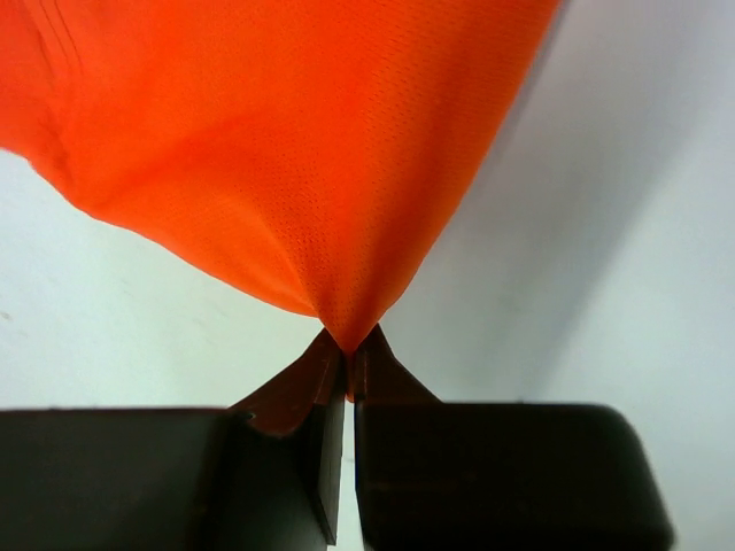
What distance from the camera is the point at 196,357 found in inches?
9.74

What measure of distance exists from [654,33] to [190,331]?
227mm

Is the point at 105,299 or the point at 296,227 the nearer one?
the point at 296,227

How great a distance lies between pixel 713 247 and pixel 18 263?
12.98 inches

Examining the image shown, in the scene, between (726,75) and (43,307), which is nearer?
(726,75)

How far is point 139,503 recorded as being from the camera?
0.100 feet

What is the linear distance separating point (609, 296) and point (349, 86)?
0.364 ft

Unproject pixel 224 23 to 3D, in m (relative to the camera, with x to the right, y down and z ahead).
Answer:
(-0.043, -0.079, 0.136)

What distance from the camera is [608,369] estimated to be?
168 mm

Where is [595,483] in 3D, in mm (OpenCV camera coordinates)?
(16, 14, 31)

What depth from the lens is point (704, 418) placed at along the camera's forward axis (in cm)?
16.7

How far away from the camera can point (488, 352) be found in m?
0.18

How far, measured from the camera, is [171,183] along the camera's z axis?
169 mm

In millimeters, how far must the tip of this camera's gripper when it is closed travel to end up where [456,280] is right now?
48

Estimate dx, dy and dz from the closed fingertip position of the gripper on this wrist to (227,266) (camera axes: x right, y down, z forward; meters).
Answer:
(-0.047, -0.022, 0.023)

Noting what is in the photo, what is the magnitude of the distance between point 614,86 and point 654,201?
0.04 m

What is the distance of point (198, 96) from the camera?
15.5 cm

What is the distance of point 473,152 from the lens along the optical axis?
125 mm

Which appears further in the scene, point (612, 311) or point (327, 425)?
point (612, 311)

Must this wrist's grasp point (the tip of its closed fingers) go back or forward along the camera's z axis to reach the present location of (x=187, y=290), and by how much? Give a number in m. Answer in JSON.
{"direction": "forward", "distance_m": 0.071}

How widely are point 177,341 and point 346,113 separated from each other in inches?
6.85

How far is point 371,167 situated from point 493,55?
4.1 centimetres

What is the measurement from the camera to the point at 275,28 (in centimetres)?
12.7

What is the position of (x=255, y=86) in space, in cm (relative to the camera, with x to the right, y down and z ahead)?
(-3.5, -6.1, 14.1)

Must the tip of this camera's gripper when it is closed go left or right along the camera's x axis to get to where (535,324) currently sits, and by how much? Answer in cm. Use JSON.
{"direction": "right", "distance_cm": 7.0}

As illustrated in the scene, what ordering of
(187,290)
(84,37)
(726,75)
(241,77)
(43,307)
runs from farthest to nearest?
(43,307), (187,290), (84,37), (241,77), (726,75)

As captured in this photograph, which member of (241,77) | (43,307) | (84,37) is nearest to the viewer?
(241,77)
